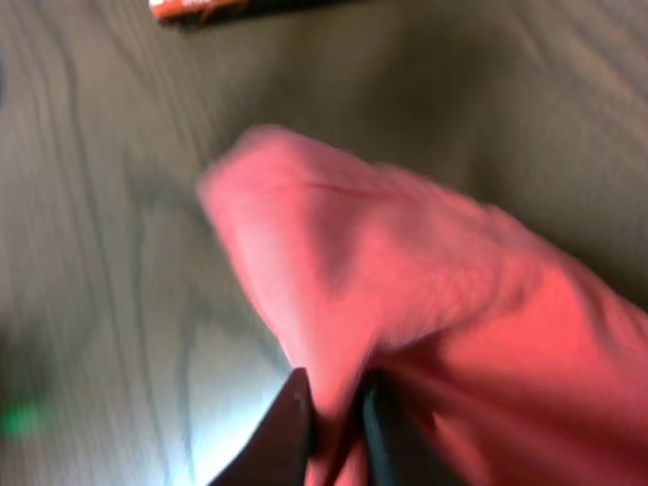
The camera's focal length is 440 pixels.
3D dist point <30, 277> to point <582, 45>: 35 centimeters
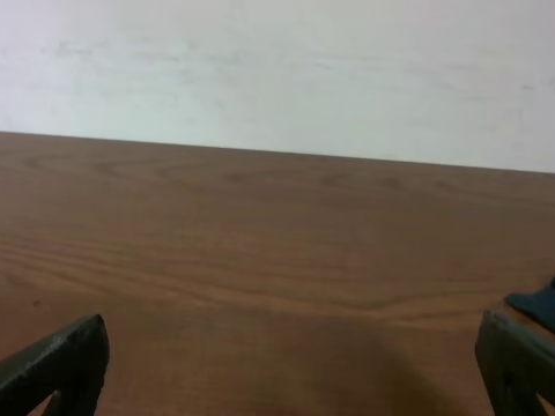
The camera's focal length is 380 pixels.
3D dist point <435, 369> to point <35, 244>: 39 centimeters
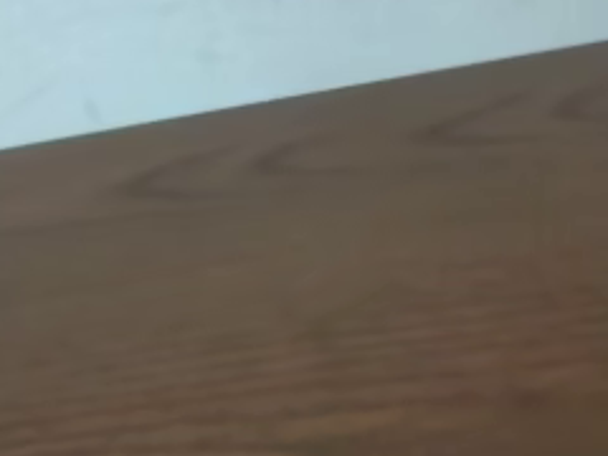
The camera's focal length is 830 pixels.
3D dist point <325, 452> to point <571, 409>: 10 centimeters
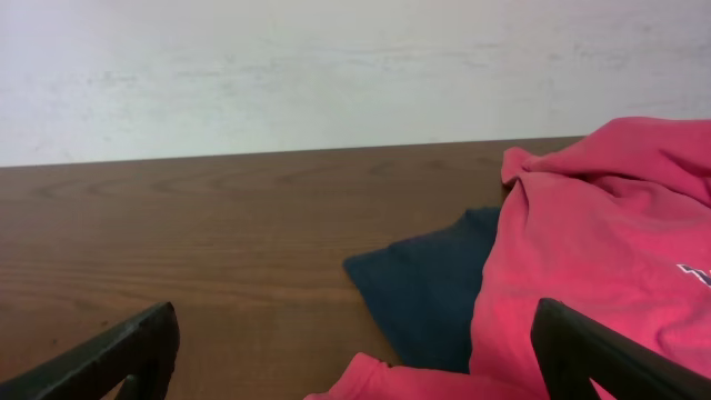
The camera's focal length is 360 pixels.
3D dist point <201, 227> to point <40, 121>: 43 centimeters
